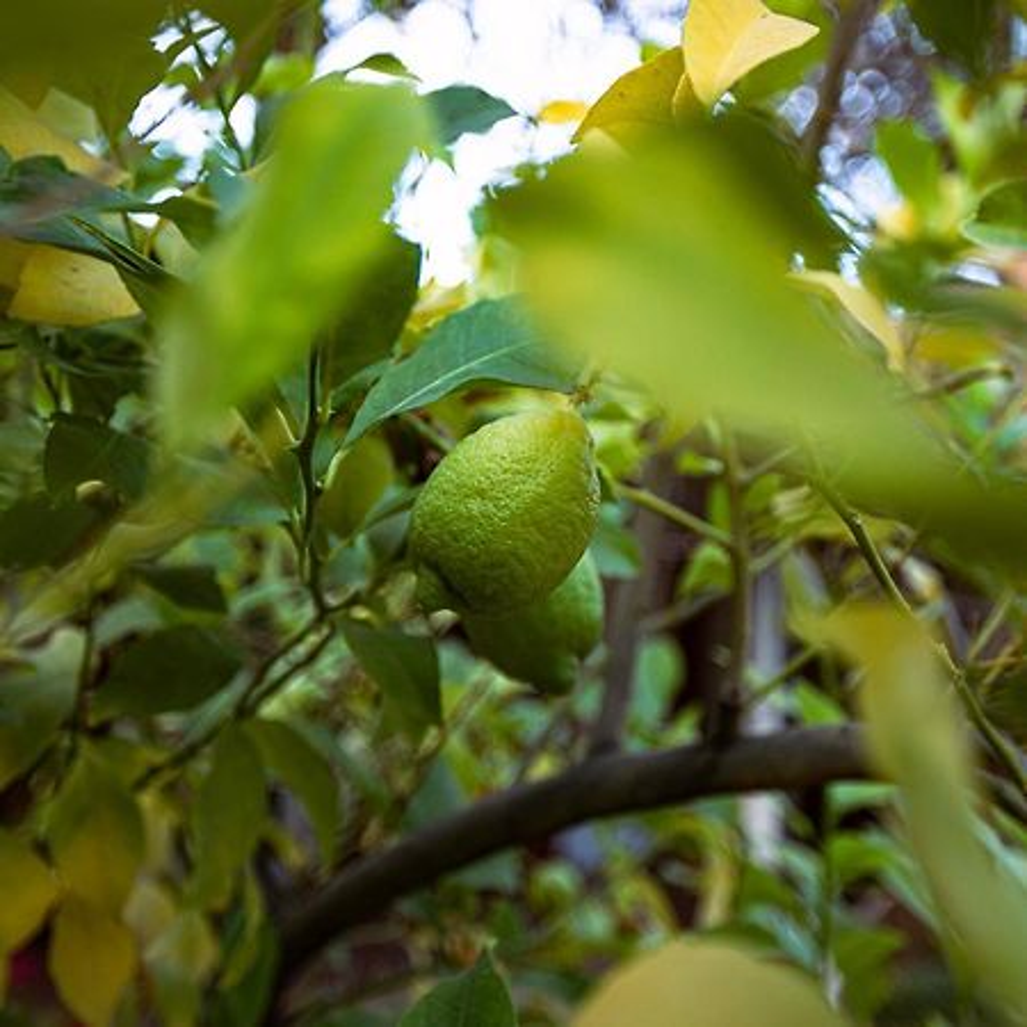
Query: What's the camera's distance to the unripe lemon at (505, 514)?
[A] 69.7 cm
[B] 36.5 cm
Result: [A]
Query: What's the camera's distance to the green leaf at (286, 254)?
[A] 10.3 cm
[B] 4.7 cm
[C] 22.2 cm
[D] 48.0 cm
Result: [D]
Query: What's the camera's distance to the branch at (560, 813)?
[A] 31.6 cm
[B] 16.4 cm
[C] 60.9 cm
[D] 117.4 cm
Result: [D]
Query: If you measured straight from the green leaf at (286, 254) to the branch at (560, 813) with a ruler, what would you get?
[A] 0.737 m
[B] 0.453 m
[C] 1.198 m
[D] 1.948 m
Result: [A]
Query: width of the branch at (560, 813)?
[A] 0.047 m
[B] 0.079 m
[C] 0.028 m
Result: [C]
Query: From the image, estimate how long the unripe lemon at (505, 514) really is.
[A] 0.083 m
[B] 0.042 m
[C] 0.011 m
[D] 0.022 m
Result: [A]
